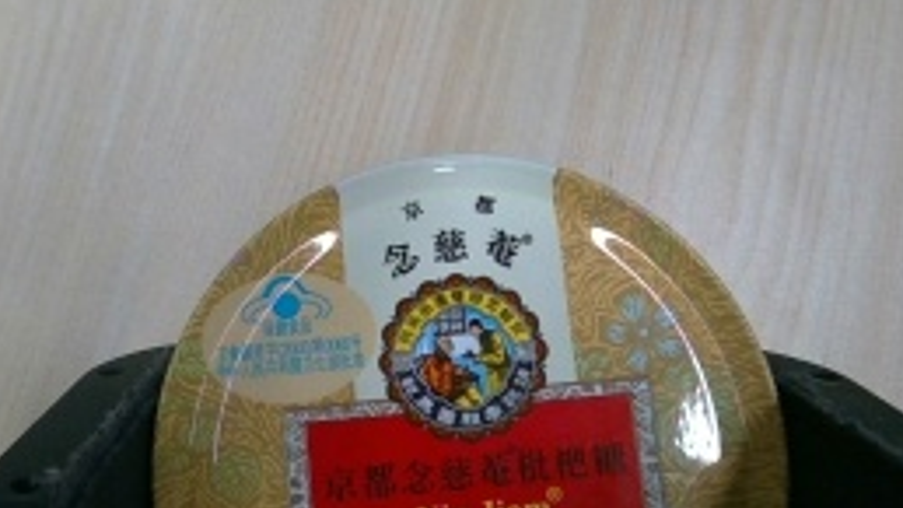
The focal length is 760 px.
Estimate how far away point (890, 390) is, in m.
0.156
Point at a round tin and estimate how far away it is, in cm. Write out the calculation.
Location: (474, 443)
Endpoints: (159, 460), (782, 460)
Size in pixels = 782 − 159 = 623 px
True size ≈ 6.7 cm
Distance from the camera = focal length × true size / size in pixels = 760 × 6.7 / 623 = 8.2 cm
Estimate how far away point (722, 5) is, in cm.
17.3
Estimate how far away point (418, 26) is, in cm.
16.8
